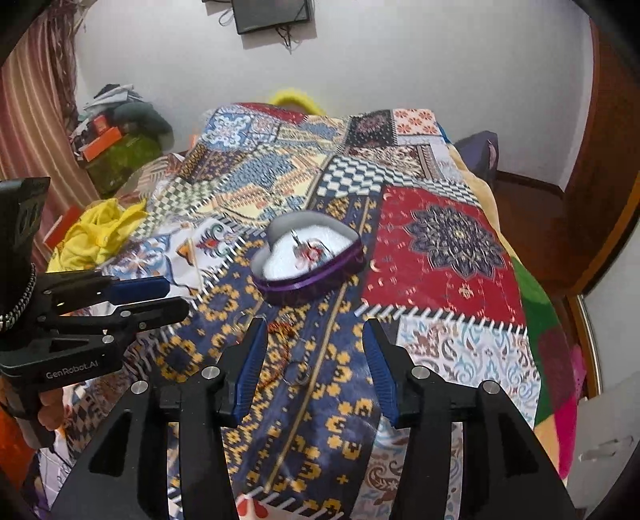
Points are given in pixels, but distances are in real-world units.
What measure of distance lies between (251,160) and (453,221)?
1.160 feet

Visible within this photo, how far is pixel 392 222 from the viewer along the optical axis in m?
0.262

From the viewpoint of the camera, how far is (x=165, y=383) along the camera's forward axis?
0.155 meters

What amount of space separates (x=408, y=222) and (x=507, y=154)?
164.1 cm

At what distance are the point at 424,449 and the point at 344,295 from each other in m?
0.166

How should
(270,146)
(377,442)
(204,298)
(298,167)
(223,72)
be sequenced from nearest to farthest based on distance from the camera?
(377,442) < (204,298) < (298,167) < (270,146) < (223,72)

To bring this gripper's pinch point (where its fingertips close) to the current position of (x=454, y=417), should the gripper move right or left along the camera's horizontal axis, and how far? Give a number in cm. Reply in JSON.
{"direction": "right", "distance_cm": 4.5}

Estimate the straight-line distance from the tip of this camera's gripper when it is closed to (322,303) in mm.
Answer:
79

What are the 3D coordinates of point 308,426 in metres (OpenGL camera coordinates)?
(-0.003, -0.105, -0.137)

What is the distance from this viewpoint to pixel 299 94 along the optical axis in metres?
1.168

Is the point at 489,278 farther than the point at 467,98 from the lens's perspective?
No

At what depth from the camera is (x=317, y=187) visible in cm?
33.1

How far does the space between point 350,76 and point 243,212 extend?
1.232 m

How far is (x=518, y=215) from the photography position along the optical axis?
3.603 feet

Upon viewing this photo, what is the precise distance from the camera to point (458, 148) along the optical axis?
3.686ft

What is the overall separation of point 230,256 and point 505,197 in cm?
170.7

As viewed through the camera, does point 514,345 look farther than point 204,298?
No

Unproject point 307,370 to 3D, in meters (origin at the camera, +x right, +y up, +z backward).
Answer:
(-0.003, -0.077, -0.168)

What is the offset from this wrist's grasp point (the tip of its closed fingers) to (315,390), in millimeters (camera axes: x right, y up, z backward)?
(1, -51, -27)

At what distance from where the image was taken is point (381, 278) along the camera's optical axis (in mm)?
213

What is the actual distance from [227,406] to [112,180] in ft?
6.059

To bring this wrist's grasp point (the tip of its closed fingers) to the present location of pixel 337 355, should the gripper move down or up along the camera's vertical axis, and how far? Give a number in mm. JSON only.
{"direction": "down", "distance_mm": 29}

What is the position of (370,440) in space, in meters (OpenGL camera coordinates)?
(0.036, -0.109, -0.122)

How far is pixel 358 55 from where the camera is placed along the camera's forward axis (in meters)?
0.937

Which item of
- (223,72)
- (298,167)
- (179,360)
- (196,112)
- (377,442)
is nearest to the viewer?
(377,442)

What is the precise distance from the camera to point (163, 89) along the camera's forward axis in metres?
1.124
